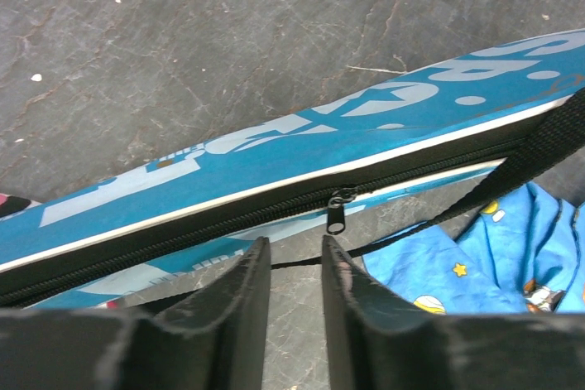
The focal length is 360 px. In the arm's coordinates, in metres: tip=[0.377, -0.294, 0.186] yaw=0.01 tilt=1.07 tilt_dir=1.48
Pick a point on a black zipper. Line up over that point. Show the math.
Black zipper: at (329, 198)
Where the gripper would land: (263, 256)
Offset right in the image ≈ 0.014 m
Offset up in the image ≈ 0.018 m
Image right, in the arm's axes = (cos(yaw), sin(yaw)) = (cos(0.01), sin(0.01)) = (1.000, 0.010)
Image up, in the arm's axes = (-sin(yaw), cos(yaw)) = (-0.010, 1.000)
Move = offset right × image right + offset up × image up = 0.014 × (1.000, 0.010) + 0.018 × (-0.010, 1.000) = (0.014, 0.018) m
Target = tip + move = (0.377, -0.294) + (0.014, 0.018) = (0.391, -0.276) m
Distance to move = √(0.014² + 0.018²) = 0.023 m
Lined up to begin with (within 0.02 m)? 0.023 ≥ 0.02, so no
